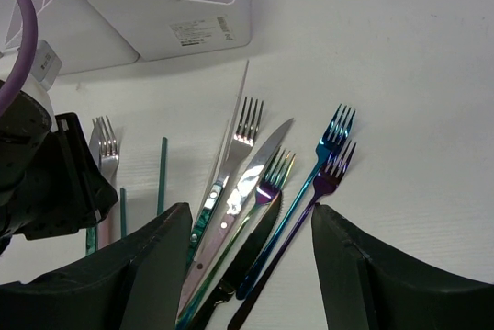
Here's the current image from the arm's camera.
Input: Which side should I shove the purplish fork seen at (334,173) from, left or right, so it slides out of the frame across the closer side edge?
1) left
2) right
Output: 1
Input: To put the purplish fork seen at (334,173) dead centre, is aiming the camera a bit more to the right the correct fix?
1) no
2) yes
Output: 2
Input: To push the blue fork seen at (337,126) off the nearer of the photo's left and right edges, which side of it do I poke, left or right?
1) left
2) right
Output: 1
